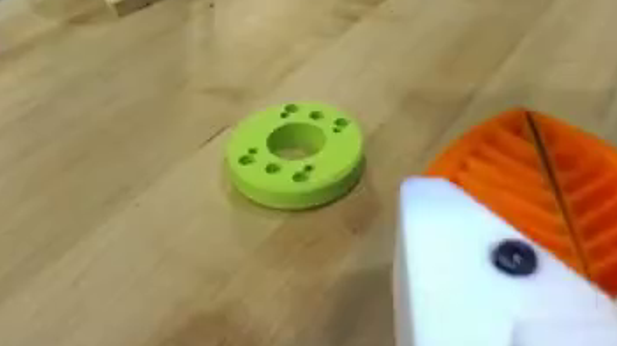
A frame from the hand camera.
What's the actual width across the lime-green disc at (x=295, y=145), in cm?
8.6 centimetres
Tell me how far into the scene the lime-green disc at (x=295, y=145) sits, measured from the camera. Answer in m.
0.435 metres
